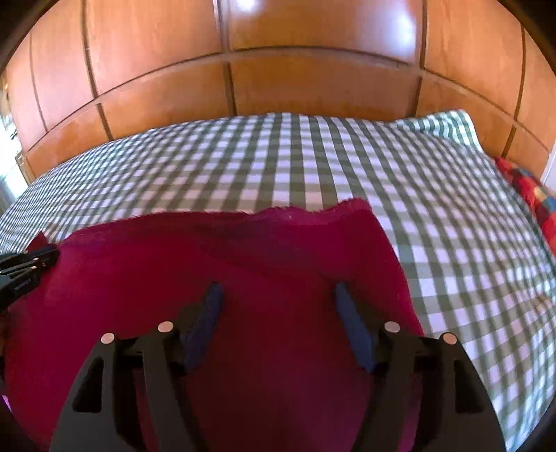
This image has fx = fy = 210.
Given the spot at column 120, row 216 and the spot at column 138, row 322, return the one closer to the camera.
the spot at column 138, row 322
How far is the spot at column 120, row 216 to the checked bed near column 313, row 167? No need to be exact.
~24 centimeters
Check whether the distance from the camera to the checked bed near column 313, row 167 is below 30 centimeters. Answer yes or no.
yes
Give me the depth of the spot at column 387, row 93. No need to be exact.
~31 centimeters
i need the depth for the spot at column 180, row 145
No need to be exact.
~30 centimeters
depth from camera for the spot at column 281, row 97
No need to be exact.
~35 centimeters
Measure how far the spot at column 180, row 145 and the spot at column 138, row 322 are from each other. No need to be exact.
~28 centimeters
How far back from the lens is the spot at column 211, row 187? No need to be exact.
~23 centimeters
